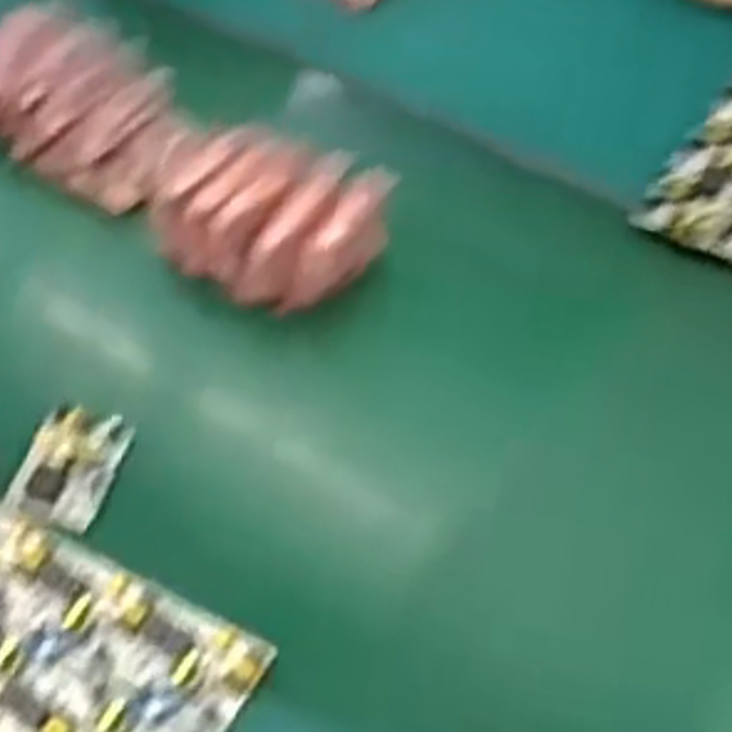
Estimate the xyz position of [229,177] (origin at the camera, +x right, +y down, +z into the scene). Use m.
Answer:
(-0.104, -0.144, 1.065)

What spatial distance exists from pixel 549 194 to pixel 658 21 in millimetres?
283

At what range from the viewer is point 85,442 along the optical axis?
974 mm

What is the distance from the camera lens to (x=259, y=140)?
1105 millimetres

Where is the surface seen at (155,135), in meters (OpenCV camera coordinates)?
(-0.175, -0.191, 1.155)

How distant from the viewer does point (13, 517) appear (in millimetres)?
917

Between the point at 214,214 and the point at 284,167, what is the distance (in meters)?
0.073

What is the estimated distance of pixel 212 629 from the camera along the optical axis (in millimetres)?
867

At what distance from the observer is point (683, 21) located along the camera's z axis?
4.402ft

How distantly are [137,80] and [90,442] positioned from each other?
352mm

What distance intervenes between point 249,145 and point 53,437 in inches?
11.19

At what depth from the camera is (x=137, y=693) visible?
838 mm

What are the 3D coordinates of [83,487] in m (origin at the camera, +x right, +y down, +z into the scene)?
(-0.196, 0.084, 0.960)

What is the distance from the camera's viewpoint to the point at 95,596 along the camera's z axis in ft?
2.886

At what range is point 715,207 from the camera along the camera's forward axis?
1115mm

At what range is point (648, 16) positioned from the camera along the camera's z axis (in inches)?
53.29
